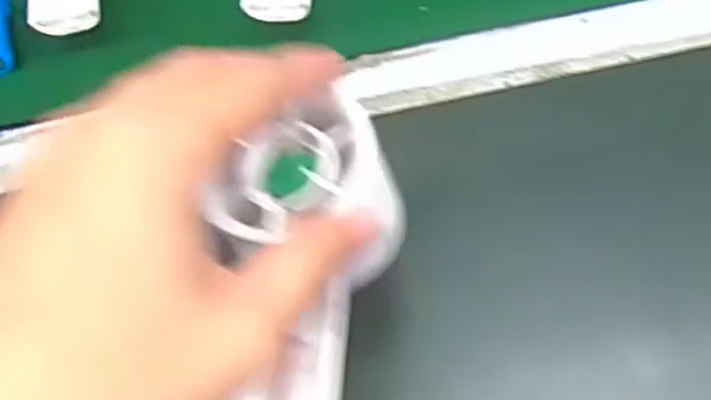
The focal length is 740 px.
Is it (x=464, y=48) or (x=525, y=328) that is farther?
(x=525, y=328)

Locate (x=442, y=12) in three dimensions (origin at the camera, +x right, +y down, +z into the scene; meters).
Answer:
(0.125, -0.262, 1.015)

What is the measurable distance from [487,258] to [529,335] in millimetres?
62

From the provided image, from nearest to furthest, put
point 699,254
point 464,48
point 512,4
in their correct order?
1. point 464,48
2. point 699,254
3. point 512,4

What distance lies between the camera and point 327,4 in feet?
3.23

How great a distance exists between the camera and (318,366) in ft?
0.74

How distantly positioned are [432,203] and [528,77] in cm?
17.4

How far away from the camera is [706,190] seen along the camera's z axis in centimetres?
49.5

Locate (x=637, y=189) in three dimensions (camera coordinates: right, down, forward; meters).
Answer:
(0.204, -0.007, 0.512)

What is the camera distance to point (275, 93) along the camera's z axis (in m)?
0.20

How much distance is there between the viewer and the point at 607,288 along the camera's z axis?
20.37 inches

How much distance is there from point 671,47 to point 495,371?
0.863 feet

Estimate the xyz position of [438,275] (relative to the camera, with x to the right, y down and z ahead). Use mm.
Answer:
(61, 53, 525)

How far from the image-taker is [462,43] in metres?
0.38

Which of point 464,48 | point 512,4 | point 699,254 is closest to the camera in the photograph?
point 464,48

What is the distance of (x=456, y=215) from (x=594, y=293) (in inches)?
4.48

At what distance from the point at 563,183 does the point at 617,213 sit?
4.5 centimetres

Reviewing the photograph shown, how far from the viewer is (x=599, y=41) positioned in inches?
14.46

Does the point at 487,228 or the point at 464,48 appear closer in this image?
the point at 464,48

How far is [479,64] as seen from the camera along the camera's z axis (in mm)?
372

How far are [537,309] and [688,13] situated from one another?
9.44 inches

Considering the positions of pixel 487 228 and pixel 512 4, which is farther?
pixel 512 4

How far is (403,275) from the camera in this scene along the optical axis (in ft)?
1.71
